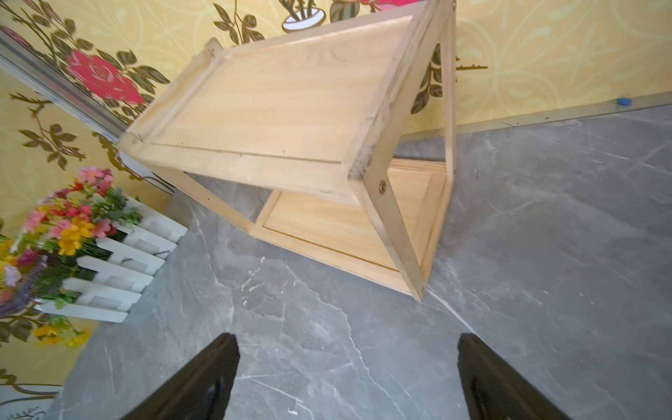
Query: What's the 3D distance the surface at <461, 24> to the flower box near <120, 261> in inches? Digits only.
Result: 25.9
Query: What's the range from the camera to the flower box near <120, 261> in inches? Digits only.
Result: 17.4
Query: what's the real distance the surface at <421, 299> to the surface at <534, 118>
[inches] Digits only.
Result: 12.3
Query: What is the depth value of the surface at <307, 123> in inches? Digits only.
Result: 6.7
Query: How much distance separates the camera from the surface at <150, 264> in inches? Digits only.
Result: 18.9
Query: What distance separates the surface at <421, 299> from the camera in inches? Digits only.
Result: 10.7
